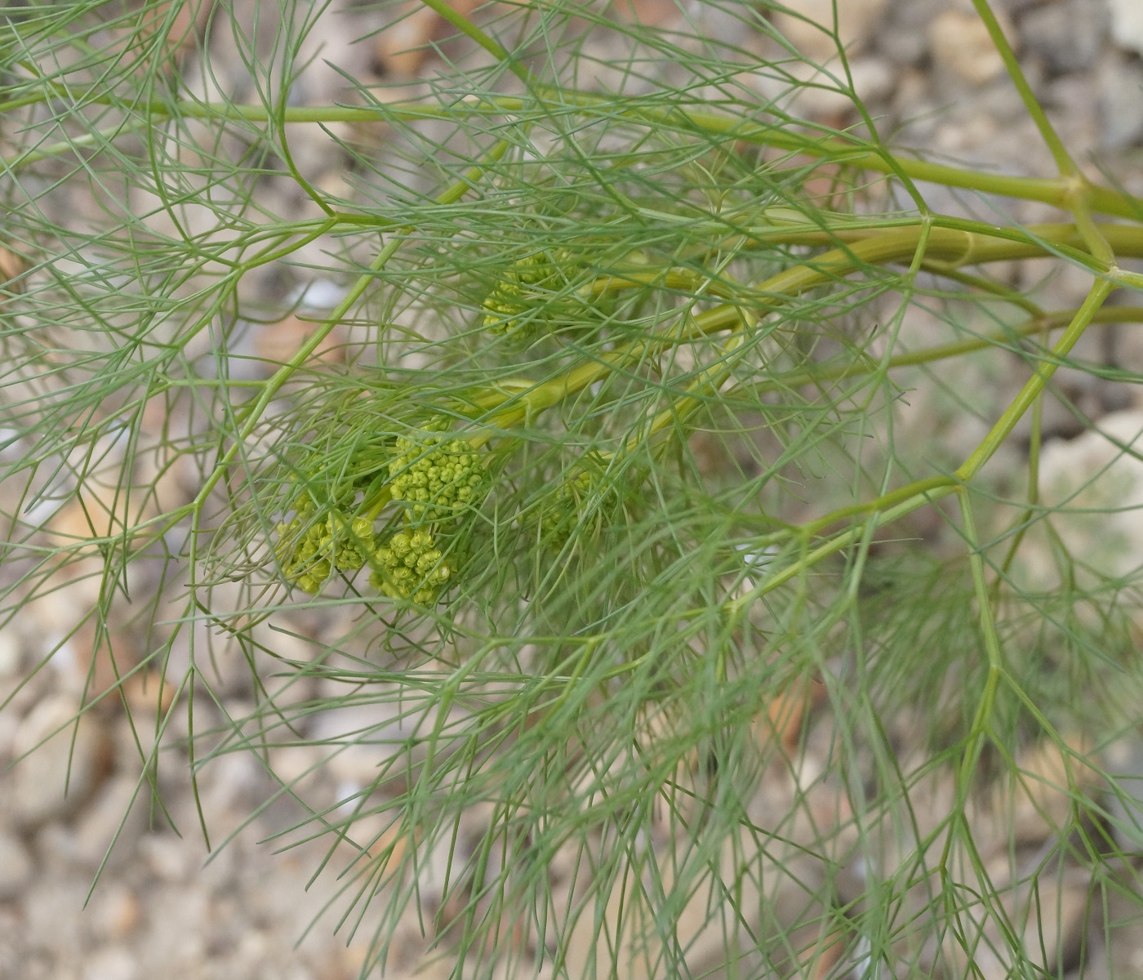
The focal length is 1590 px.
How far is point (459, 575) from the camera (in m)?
0.232
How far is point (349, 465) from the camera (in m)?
0.224
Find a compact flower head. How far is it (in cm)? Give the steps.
Position in the image: (322, 543)
Edge pixels: (277, 557), (371, 526)
Apparent size = sqrt((371 - 277)^2 + (557 - 526)^2) = 99 px
Actual size ≈ 1.3 cm
Depth = focal length * actual size / apparent size = 1590 * 1.3 / 99 = 20.9 cm
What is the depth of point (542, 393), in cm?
22.7
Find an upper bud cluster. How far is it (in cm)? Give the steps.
Position in the image: (436, 476)
Edge pixels: (389, 463), (480, 487)
Apparent size = sqrt((480 - 389)^2 + (487 - 463)^2) = 94 px
Actual size ≈ 1.3 cm
Depth = focal length * actual size / apparent size = 1590 * 1.3 / 94 = 22.0 cm
